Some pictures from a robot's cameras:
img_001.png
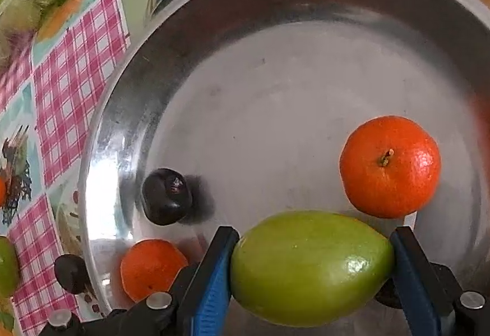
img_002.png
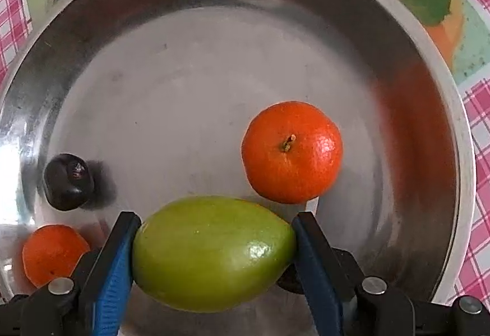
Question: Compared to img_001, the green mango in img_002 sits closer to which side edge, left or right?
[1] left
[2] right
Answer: [1]

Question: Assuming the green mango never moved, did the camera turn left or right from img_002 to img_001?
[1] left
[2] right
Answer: [1]

